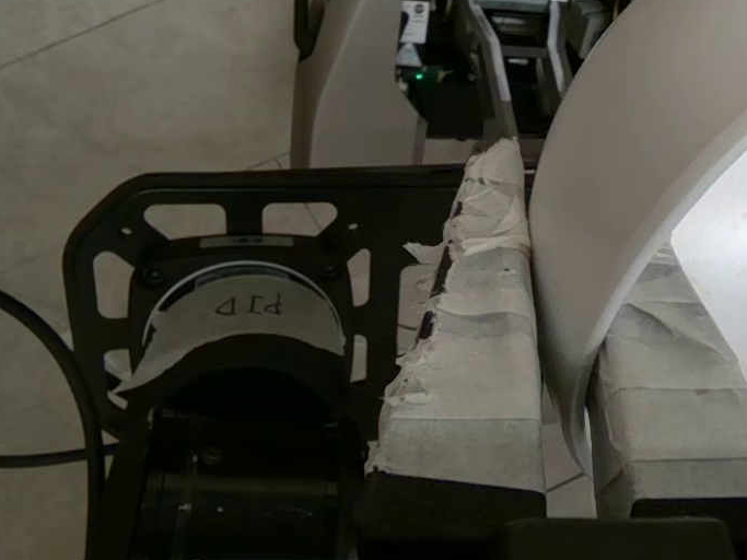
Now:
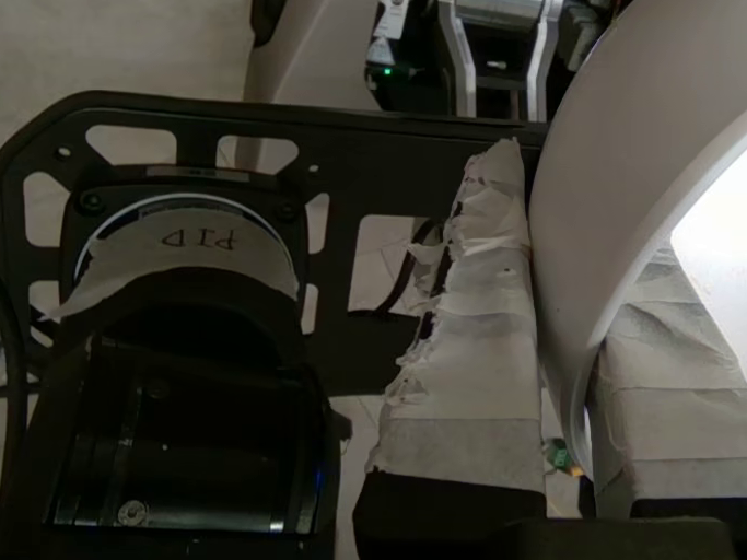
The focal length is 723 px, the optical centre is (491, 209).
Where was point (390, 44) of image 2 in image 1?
[417, 48]
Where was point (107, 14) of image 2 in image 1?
[174, 48]
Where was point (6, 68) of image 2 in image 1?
[93, 103]
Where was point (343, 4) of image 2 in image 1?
[370, 19]
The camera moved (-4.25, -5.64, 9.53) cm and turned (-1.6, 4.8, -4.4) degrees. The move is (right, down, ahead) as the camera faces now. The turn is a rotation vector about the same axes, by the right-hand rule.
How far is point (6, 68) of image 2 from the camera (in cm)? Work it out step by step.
Same point in image 1: (93, 103)
Lens distortion: small
With the camera's turn undone = (93, 103) rotated by (1.6, -4.8, 4.4) degrees = (19, 42)
Disparity in y = 42 − 68 = -26 px
Pixels from centre = 42 − 209 = -167 px
Depth = (focal length × move down − pixels from centre × move ahead) / disparity = (723 × (-5.64) − (-167) × 9.53) / (-26) = (-4077.72 − (-1591.51)) / (-26) = -2486.21 / (-26) = 95.6 cm
